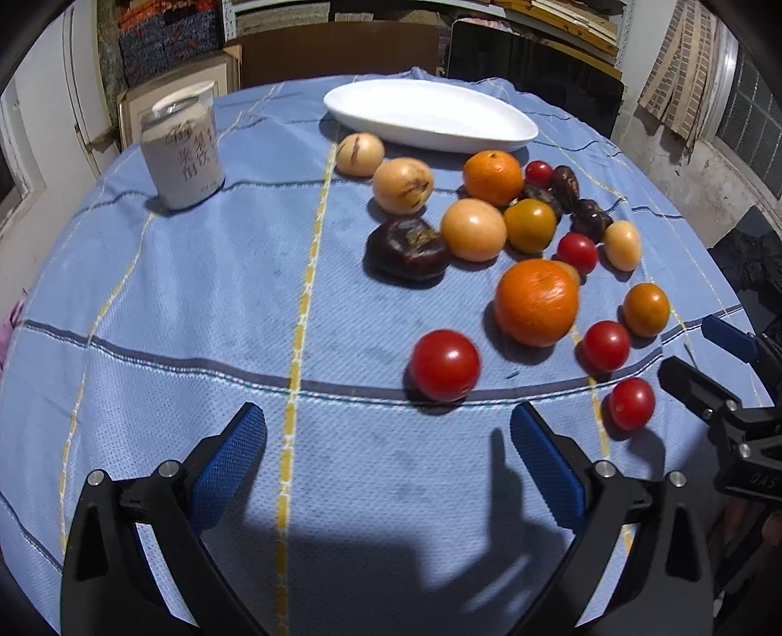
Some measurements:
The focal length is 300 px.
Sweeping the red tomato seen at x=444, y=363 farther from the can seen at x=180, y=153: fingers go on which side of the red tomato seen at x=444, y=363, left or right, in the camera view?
left
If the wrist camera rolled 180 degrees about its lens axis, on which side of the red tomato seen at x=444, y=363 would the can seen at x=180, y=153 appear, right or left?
right
